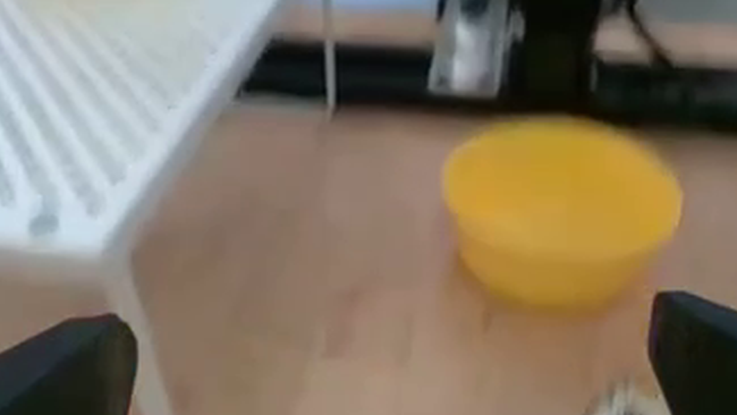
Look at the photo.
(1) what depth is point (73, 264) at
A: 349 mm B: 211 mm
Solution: B
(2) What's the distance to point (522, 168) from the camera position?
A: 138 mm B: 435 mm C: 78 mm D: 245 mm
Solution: B
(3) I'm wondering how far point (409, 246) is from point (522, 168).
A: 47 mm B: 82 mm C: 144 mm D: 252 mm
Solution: B
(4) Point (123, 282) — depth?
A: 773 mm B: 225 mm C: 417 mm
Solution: B
